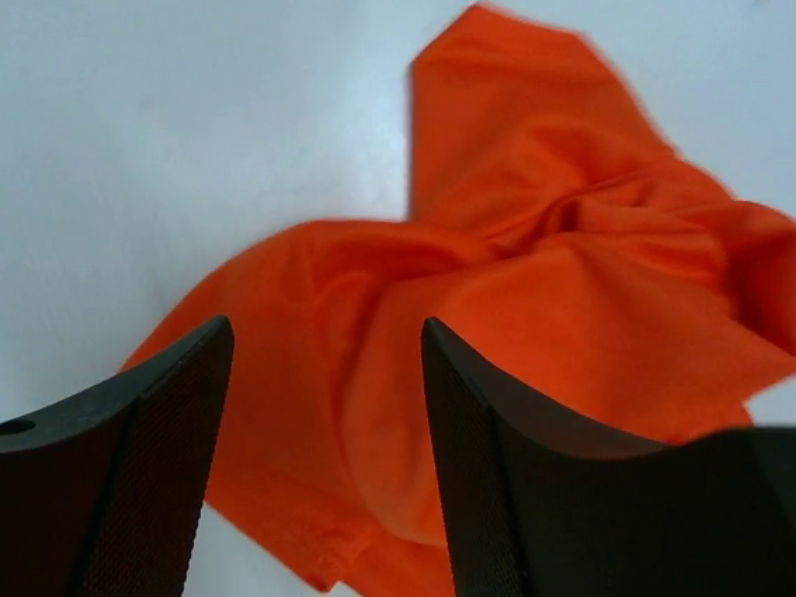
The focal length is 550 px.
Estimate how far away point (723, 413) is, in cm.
23.1
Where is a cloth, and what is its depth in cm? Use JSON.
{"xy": [594, 263], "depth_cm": 24.3}
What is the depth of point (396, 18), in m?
0.27
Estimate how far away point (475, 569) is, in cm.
9.1
